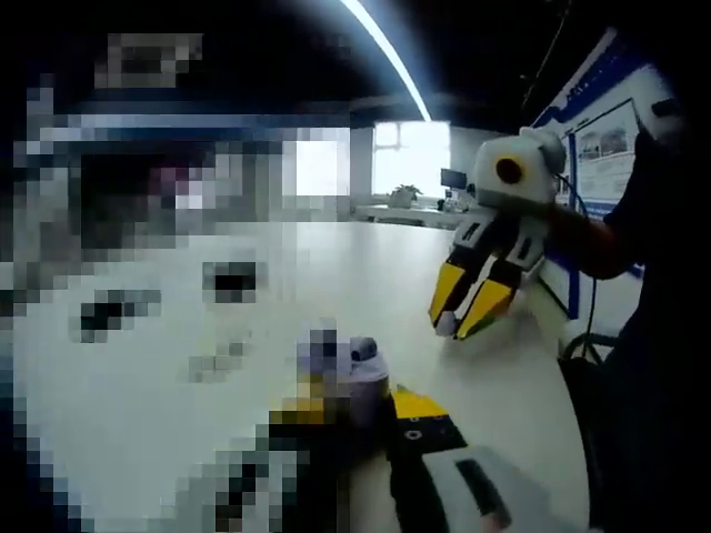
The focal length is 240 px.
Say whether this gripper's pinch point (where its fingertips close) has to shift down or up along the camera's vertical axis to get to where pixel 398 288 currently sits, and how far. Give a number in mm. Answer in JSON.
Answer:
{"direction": "up", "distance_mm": 38}

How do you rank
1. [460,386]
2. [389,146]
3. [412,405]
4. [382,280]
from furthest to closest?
[389,146]
[382,280]
[460,386]
[412,405]

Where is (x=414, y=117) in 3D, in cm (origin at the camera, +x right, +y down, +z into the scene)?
(98.3, -300.6, 355.9)

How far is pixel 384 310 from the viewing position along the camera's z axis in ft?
0.757

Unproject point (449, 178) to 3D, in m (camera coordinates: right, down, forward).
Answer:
(1.556, -1.785, 3.728)

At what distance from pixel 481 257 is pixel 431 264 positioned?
0.207m

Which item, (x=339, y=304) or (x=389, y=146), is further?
(x=389, y=146)

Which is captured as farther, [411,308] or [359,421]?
[411,308]

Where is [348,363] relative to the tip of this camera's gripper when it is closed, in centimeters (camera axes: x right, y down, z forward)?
(-0.4, -1.2, -2.4)

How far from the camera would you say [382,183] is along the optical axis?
418.0 centimetres

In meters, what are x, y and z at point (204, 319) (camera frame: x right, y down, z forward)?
(-0.159, 0.041, 0.196)

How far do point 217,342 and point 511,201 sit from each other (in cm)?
27.3

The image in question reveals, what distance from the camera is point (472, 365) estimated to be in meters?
0.149

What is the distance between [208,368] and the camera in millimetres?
134

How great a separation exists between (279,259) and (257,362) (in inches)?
10.19

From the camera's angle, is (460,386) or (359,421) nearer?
(359,421)

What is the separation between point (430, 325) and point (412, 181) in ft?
14.234

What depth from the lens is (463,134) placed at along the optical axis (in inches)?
134.76

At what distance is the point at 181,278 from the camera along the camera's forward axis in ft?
0.980

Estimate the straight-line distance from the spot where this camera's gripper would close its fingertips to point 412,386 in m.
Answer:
0.040

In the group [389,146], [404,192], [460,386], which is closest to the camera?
[460,386]

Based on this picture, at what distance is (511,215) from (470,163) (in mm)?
4378

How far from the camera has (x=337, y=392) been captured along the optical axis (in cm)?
8.6

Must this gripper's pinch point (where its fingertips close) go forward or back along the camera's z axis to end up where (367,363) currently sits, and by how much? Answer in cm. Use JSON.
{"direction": "back", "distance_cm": 2.1}

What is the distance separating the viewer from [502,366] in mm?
143

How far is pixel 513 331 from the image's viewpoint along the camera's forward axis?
186 mm
